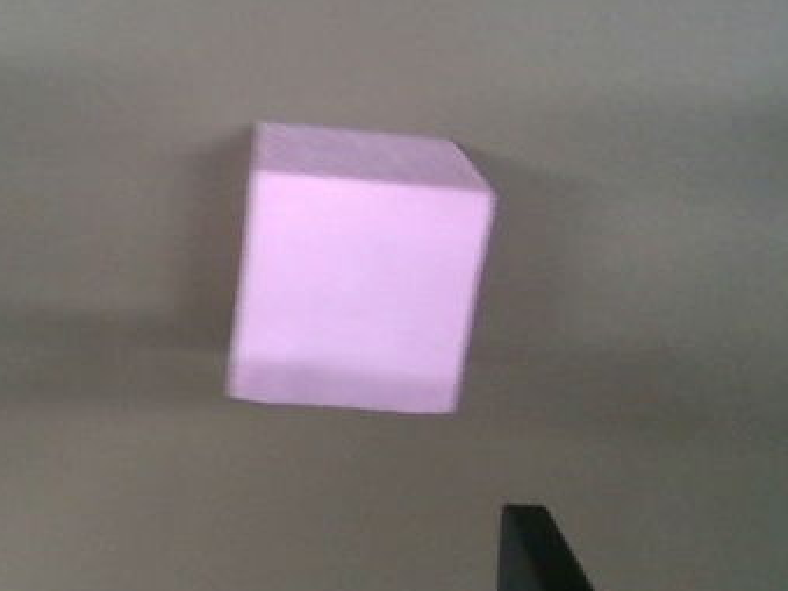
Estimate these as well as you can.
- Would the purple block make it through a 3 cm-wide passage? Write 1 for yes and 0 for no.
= 0
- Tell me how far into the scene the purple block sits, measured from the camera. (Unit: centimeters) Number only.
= 22.3
